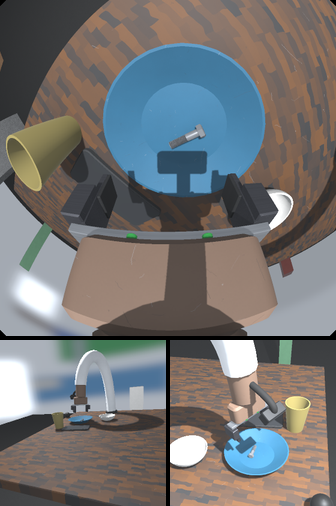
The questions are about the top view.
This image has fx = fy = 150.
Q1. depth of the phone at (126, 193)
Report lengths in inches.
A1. 7.9 inches.

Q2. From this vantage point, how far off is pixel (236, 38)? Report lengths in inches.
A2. 3.5 inches.

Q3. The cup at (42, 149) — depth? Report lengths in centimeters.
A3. 9.7 centimeters.

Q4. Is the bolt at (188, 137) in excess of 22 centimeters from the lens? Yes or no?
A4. No.

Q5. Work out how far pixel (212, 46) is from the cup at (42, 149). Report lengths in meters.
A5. 0.183 meters.

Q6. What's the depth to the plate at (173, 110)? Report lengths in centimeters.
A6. 13.6 centimeters.

